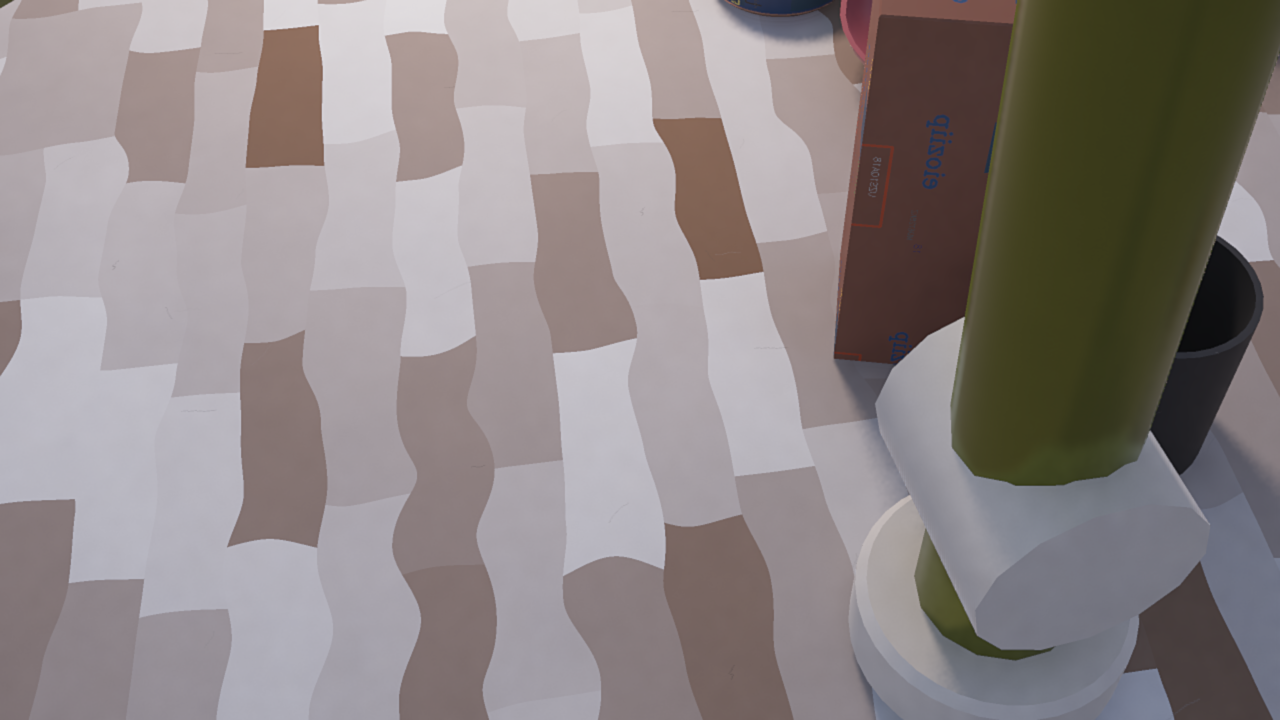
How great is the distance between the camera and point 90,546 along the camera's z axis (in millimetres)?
615

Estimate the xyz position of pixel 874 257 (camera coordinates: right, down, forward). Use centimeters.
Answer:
(10.0, -4.4, 62.3)

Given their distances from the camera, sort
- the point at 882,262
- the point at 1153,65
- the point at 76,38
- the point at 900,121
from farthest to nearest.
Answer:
1. the point at 76,38
2. the point at 882,262
3. the point at 900,121
4. the point at 1153,65

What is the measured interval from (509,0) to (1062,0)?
0.575 m

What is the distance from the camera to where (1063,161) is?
14.13 inches

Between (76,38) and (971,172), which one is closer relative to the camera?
(971,172)

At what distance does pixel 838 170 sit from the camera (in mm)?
761

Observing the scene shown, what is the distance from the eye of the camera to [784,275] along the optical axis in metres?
0.712

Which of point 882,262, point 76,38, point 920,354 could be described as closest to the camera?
point 920,354

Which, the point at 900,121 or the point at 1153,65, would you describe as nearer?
the point at 1153,65

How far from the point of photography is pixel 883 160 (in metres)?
0.582

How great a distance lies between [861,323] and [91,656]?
354 millimetres

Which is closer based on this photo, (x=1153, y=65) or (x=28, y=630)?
(x=1153, y=65)

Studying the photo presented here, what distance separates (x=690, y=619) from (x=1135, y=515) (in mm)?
201

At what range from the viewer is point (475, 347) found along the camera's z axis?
68.5cm

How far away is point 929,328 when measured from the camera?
25.66 inches

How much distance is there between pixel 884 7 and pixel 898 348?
0.183 m

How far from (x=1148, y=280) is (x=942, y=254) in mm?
237

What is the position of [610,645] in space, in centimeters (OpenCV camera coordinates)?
(-1.2, 11.4, 58.1)

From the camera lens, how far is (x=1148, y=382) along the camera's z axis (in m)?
0.420

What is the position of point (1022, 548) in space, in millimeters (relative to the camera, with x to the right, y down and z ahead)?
(118, 58, 449)

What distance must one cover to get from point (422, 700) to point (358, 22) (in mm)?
442

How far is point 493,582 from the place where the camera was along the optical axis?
60.0 centimetres
